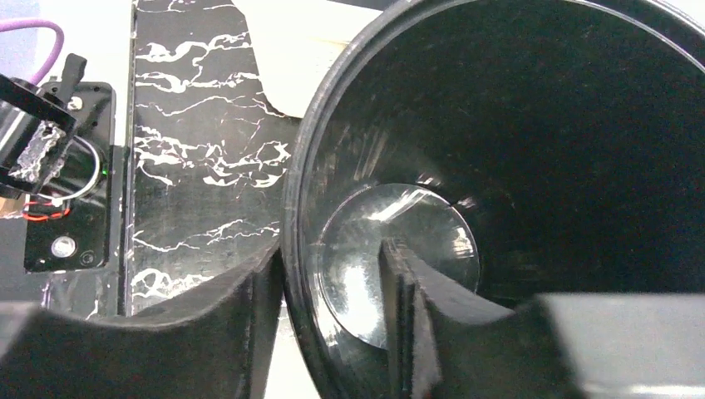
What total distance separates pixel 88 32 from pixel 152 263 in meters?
0.271

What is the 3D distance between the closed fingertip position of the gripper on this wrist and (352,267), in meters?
0.162

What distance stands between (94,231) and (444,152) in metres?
0.343

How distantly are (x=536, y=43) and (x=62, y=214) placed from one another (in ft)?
1.400

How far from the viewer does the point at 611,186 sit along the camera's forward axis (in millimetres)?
233

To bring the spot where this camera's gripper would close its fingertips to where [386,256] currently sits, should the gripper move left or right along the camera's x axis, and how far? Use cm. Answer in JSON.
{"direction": "right", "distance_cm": 2.0}

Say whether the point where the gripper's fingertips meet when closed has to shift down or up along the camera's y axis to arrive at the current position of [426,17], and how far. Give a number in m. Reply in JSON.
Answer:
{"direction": "up", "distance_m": 0.098}

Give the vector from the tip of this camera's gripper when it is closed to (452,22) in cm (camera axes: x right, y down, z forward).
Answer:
(5.5, -10.3, 2.0)

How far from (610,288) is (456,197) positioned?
0.434ft

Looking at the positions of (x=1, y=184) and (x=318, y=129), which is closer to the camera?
(x=318, y=129)

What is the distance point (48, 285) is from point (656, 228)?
0.494m

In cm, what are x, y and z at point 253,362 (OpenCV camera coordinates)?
(-2.6, 4.2, 9.5)

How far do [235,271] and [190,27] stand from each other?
16.53 inches

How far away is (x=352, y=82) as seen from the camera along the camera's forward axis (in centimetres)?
14.8

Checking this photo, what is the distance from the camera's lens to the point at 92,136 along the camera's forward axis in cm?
37.2

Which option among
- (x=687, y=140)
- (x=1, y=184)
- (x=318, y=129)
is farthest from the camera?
(x=1, y=184)

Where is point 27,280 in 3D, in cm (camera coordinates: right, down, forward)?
(-30.8, 7.3, 33.8)

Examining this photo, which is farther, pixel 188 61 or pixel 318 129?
pixel 188 61

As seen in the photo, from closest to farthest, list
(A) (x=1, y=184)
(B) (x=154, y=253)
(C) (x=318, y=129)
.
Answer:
(C) (x=318, y=129), (A) (x=1, y=184), (B) (x=154, y=253)

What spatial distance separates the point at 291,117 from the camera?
41.3cm

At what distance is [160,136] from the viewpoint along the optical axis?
1.268 feet

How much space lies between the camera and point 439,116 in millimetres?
252

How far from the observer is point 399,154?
28.1cm

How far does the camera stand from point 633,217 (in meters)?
0.226

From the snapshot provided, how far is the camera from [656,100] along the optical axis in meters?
0.194

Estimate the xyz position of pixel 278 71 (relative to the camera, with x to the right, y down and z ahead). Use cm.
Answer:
(-6.7, -11.8, 32.3)

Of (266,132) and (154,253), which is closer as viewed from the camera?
(154,253)
